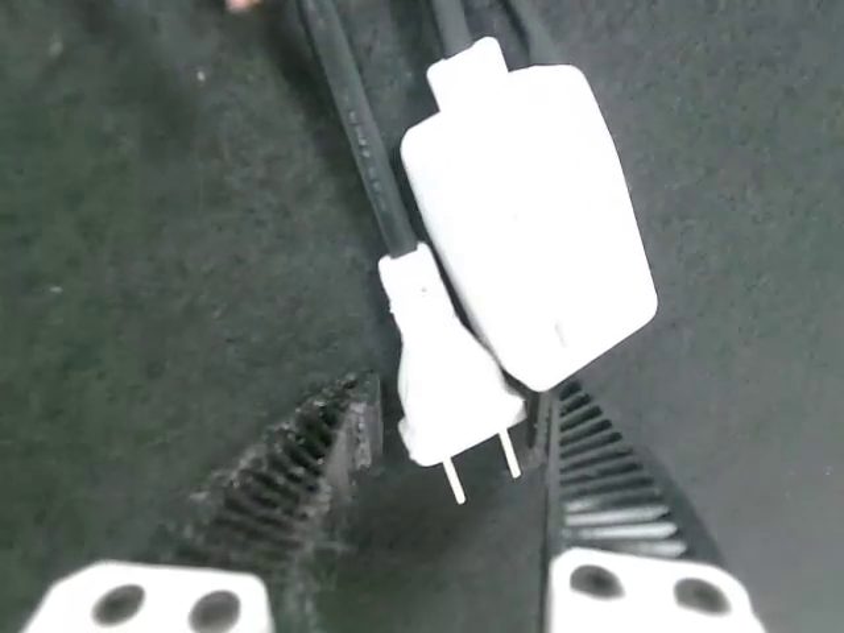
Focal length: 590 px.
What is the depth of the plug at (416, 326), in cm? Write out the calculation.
Physical size: about 3.9 cm
Opposite edges: (383, 259), (474, 445)
Size in the image = sqrt((474 - 383)^2 + (445 - 259)^2) = 207 px
Depth = focal length * physical size / size in the image = 590 * 3.9 / 207 = 11.1 cm
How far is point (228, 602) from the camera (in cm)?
7.4
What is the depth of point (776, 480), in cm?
18.7
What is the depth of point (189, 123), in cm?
9.2
